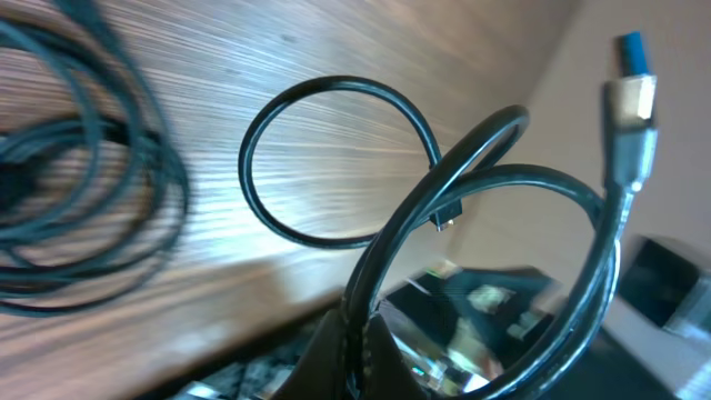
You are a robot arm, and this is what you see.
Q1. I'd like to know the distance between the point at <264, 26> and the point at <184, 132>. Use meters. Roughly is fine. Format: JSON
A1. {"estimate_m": 0.08}

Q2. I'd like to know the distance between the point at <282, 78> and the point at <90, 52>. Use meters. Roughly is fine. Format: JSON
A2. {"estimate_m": 0.11}

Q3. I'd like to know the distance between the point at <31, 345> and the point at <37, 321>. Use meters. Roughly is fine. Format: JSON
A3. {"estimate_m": 0.02}

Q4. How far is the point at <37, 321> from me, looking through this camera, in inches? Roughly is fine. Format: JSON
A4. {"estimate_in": 8}

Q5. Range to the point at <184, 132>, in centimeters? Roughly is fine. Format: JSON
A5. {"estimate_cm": 22}

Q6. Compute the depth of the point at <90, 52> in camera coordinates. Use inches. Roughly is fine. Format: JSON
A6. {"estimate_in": 6}

